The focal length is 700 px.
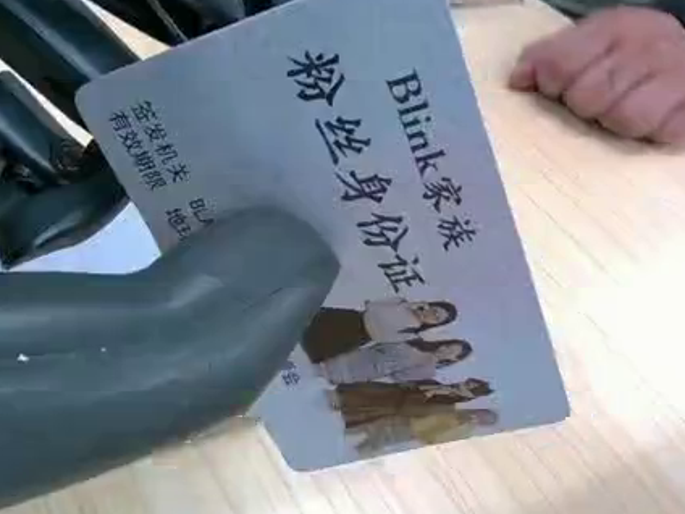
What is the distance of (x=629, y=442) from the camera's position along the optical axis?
0.25m

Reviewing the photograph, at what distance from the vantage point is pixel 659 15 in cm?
43.9

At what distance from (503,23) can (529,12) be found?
1.88 inches

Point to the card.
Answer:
(343, 220)

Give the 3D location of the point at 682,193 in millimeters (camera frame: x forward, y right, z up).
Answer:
(399, 182, 35)

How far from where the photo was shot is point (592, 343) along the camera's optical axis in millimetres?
279

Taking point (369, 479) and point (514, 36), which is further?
point (514, 36)

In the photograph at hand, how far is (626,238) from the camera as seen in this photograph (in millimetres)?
346

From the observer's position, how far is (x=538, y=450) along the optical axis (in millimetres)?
232

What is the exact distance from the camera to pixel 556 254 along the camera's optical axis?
12.56 inches

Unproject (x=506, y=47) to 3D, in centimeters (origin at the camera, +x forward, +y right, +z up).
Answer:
(48.9, 11.0, 14.3)

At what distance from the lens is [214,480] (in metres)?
0.19

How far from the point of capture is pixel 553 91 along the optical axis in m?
0.43

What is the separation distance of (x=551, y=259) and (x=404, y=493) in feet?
0.48

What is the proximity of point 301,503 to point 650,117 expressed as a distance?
0.31 meters
